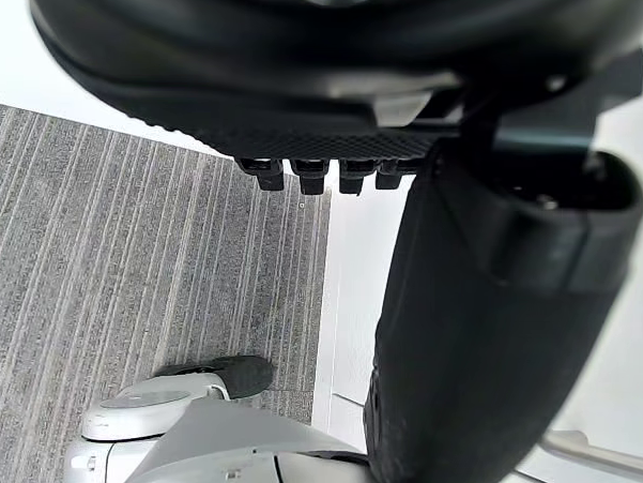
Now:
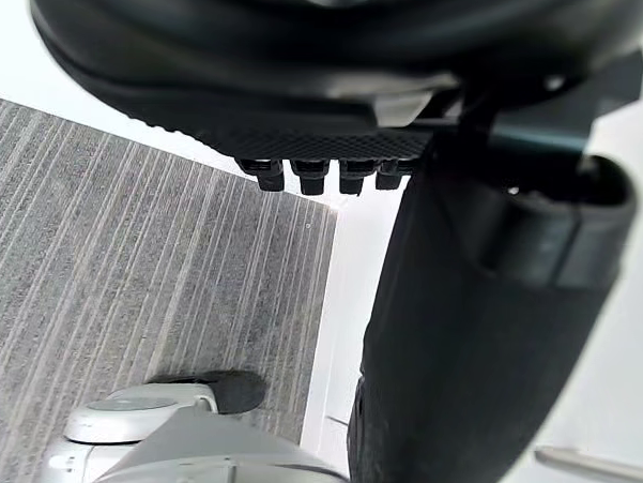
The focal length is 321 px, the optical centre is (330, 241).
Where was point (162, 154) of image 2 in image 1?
[143, 142]
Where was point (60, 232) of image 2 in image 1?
[49, 232]
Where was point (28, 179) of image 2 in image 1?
[9, 180]
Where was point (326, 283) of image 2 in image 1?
[325, 262]
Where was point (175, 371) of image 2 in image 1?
[182, 360]
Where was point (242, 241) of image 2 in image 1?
[235, 227]
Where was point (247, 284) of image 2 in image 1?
[245, 270]
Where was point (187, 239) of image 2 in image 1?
[179, 229]
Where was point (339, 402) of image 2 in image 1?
[347, 379]
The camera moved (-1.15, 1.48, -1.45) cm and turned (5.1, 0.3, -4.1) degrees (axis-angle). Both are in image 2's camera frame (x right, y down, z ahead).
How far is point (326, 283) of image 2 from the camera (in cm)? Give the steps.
Match in image 1: (325, 262)
Lens distortion: small
Without the rotation = (325, 262) rotated by (-5.1, -0.3, 4.1) degrees = (321, 290)
Shift in y = 290 - 283 = 7 px, too small to triangulate
Depth ~ 70.0 cm
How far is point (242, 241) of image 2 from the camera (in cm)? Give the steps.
Match in image 1: (235, 227)
Lens distortion: small
Without the rotation = (235, 227) rotated by (-5.1, -0.3, 4.1) degrees = (233, 249)
Shift in x = 233 - 242 = -9 px, too small to triangulate
Depth ~ 66.0 cm
